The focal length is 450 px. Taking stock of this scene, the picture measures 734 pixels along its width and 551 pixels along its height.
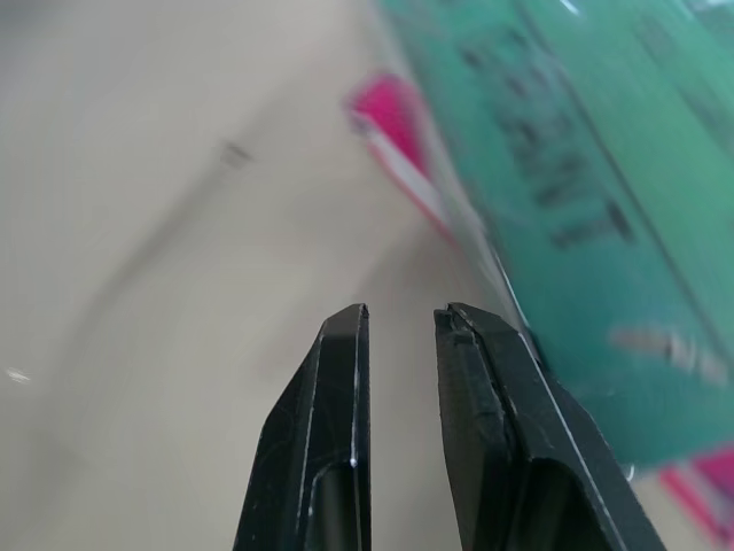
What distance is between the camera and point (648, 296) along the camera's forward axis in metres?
0.09

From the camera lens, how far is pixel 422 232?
15.6 cm

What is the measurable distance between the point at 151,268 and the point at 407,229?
95 mm

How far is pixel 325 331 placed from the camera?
0.261 ft

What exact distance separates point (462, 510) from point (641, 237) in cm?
6.9

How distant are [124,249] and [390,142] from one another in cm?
10.7

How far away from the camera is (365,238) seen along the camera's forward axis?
15.8 cm

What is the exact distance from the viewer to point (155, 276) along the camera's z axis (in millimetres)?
165

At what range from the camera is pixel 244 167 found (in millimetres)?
172

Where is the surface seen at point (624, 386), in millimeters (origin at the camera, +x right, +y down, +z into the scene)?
(51, 21, 86)

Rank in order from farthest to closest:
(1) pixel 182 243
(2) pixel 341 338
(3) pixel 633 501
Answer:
(1) pixel 182 243 > (2) pixel 341 338 > (3) pixel 633 501

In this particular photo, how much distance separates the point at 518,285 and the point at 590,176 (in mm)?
31

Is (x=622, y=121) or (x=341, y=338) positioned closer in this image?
(x=341, y=338)

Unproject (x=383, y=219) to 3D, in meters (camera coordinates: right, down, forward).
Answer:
(0.008, -0.020, 0.159)

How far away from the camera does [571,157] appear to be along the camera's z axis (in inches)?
4.12

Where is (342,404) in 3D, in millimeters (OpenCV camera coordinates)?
(-3, 19, 65)

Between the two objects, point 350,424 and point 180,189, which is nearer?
point 350,424

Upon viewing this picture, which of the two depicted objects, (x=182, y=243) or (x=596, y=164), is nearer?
(x=596, y=164)

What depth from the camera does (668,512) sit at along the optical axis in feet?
0.39

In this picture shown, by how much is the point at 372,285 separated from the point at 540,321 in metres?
0.07

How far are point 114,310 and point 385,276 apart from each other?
3.93 inches

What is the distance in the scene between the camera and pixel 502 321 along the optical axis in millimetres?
80

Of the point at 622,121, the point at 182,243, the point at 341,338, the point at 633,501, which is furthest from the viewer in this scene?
the point at 182,243
